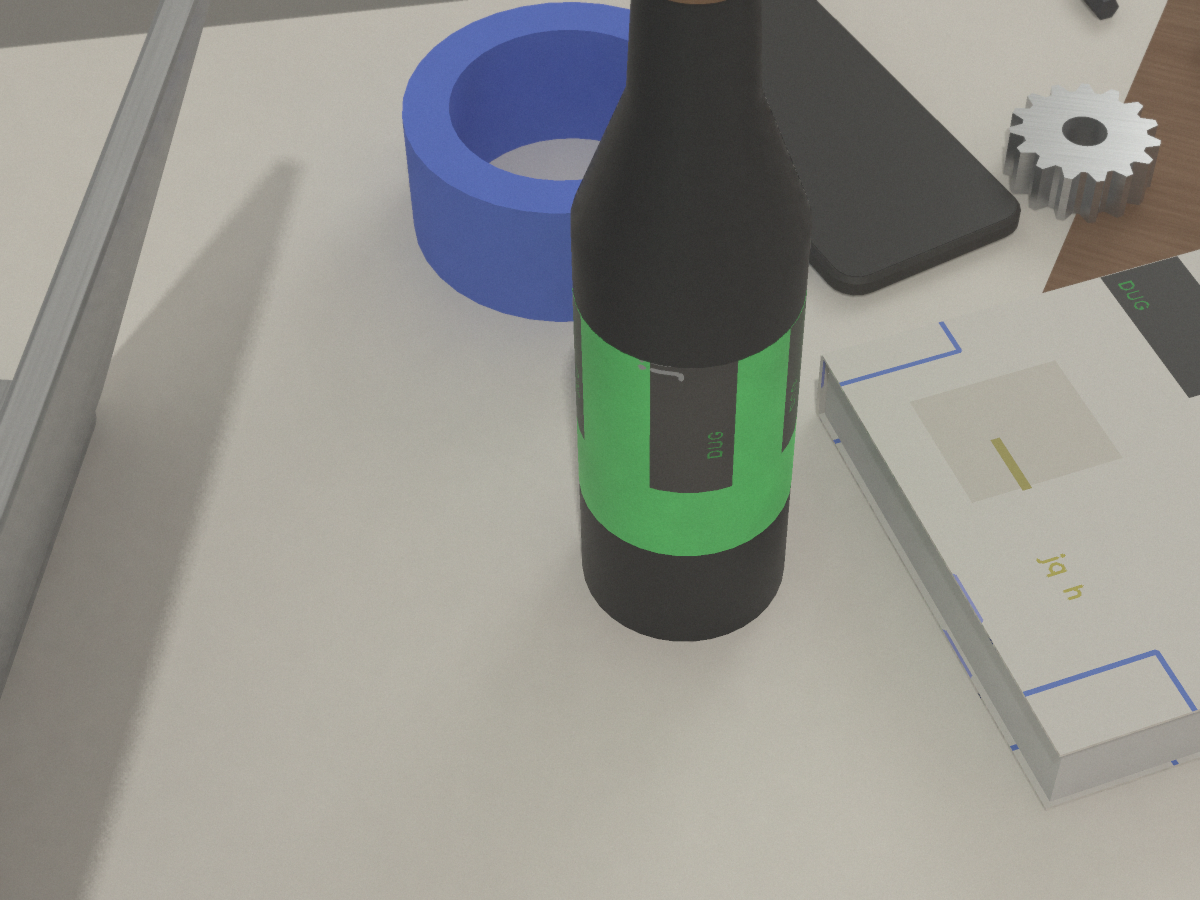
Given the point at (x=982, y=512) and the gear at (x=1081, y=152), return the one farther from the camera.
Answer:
gear at (x=1081, y=152)
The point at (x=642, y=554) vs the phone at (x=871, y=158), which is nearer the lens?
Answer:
point at (x=642, y=554)
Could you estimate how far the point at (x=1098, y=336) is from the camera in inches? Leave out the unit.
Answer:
25.7
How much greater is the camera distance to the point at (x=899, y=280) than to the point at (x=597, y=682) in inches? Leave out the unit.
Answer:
4.0
